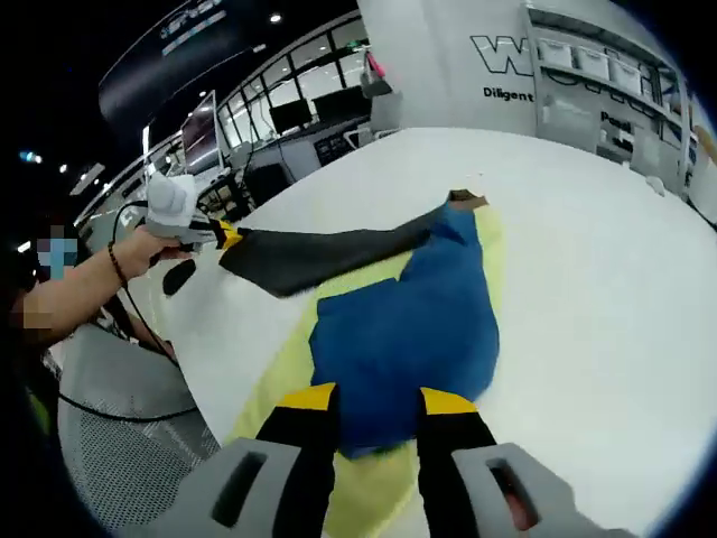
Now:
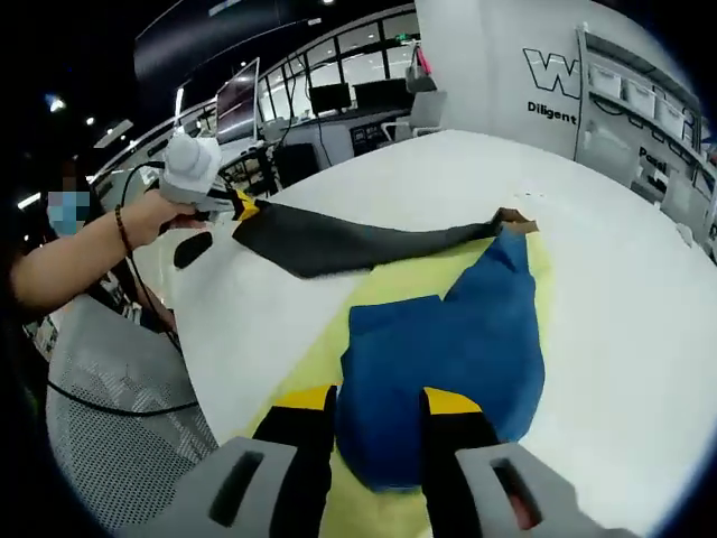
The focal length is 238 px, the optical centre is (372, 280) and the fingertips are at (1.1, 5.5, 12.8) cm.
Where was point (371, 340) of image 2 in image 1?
[333, 322]
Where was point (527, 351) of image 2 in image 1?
[478, 312]
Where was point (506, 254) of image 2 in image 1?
[455, 230]
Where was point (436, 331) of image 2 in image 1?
[390, 307]
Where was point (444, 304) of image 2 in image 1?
[399, 283]
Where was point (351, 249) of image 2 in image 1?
[324, 260]
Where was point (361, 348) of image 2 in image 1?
[324, 330]
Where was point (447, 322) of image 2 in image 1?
[402, 298]
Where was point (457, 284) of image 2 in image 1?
[410, 264]
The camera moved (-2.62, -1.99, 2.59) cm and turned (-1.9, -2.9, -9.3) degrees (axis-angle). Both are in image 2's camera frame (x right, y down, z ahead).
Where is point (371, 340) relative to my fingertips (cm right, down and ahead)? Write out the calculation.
Same point in image 1: (333, 322)
Lens distortion: small
With the camera's turn undone = (333, 322) rotated by (1.9, 2.9, 9.3) degrees = (340, 308)
Disparity in y = 308 - 340 = -32 px
Pixels from centre = 308 - 280 = 28 px
Depth = (focal length * move down - pixels from centre * move ahead) / disparity = (238 * (-1.99) - 28 * 2.59) / (-32) = (-473.62 - 72.52) / (-32) = -546.14 / (-32) = 17.1 cm
Right of the camera = (x - centre x) * depth / focal length = (371 - 372) * 17.1 / 238 = -0.1 cm
Down from the camera = (y - centre y) * depth / focal length = (340 - 280) * 17.1 / 238 = 4.3 cm
Offset = (right, down, depth) - fingertips = (-0.1, 4.3, 17.1) - (1.1, 5.5, 12.8) = (-1.2, -1.2, 4.3) cm
Between the fingers? no
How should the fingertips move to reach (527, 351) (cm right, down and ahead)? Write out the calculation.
Same point in image 1: (478, 312)
Lens distortion: too large to triangulate
Estimated depth ≈ 14.2 cm
Right of the camera ≈ 11.3 cm
Down from the camera ≈ 5.2 cm
Offset = (right, down, depth) - fingertips = (11.3, 5.2, 14.2) - (1.1, 5.5, 12.8) = (10.2, -0.3, 1.4) cm
Between the fingers? no
